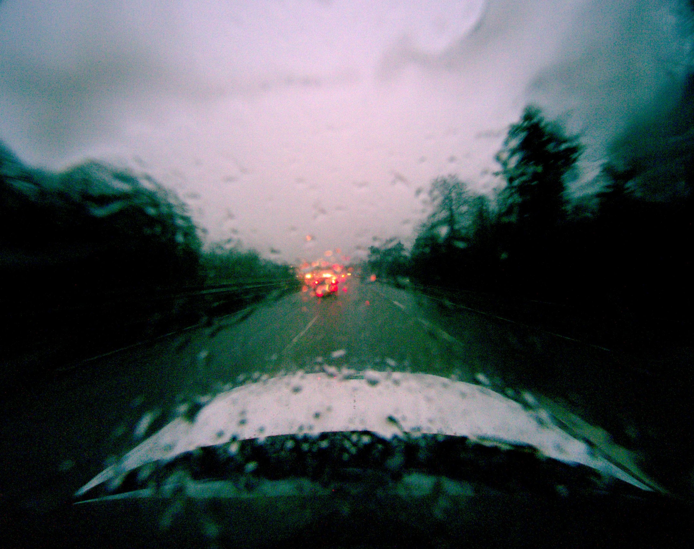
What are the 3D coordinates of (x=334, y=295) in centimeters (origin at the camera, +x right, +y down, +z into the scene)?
(-111, 142, 1645)

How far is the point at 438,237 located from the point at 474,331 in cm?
3248

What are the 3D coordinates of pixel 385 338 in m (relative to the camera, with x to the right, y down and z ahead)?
(0.79, 1.55, 6.19)

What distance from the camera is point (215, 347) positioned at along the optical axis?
5588 millimetres

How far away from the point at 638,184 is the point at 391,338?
43.5 ft

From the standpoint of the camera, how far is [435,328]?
23.8ft

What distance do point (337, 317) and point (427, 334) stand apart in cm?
371

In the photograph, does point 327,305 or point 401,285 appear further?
point 401,285

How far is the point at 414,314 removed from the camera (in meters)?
9.90

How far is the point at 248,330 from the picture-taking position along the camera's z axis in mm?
7193

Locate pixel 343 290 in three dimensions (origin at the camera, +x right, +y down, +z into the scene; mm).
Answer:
(-551, 1136, 16581)

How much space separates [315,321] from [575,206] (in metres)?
14.6

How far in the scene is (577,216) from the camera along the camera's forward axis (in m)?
12.7

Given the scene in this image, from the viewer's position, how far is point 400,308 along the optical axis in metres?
11.5

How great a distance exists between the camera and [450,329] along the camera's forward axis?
24.0 feet

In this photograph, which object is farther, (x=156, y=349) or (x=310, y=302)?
(x=310, y=302)

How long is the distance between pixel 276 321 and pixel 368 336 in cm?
366

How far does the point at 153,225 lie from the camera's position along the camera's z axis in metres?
34.8

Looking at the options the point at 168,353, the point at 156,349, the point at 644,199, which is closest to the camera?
the point at 168,353

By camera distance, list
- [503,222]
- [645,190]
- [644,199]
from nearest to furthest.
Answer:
[644,199], [645,190], [503,222]

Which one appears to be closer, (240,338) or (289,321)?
(240,338)

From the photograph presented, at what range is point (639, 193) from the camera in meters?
11.6

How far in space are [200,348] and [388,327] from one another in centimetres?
468
